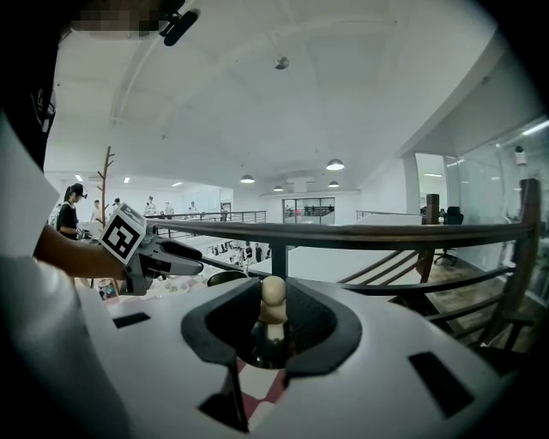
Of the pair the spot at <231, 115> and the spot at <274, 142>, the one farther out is the spot at <274, 142>.
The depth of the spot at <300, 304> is 0.08 m.
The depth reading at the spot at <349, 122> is 2.59 m.
